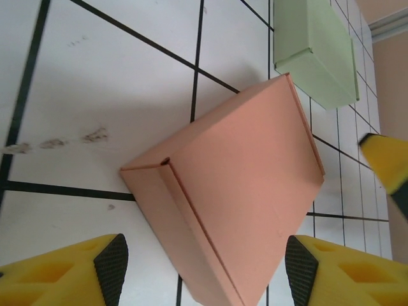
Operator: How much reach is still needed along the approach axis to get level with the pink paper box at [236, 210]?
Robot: Depth-wise, along the approach, the pink paper box at [236, 210] lies in front of the fingers by 44 mm.
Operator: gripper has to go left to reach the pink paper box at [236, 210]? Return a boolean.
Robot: False
